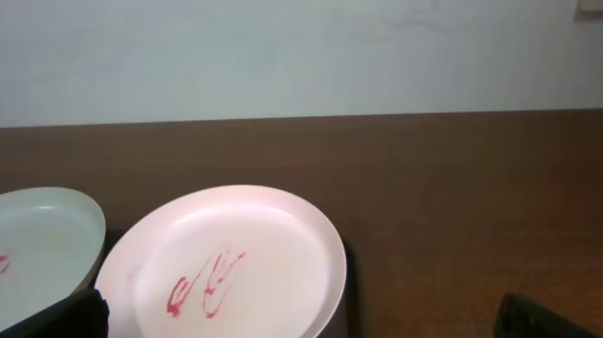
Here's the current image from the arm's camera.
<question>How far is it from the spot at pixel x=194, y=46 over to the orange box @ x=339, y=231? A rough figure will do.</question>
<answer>not in frame</answer>
